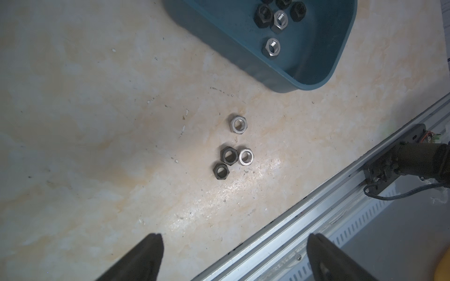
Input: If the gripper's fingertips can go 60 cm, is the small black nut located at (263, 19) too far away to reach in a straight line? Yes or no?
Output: no
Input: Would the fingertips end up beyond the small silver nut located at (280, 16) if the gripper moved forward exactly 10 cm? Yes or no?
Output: no
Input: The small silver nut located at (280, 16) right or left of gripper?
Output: right
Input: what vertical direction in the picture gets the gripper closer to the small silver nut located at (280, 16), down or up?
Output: up
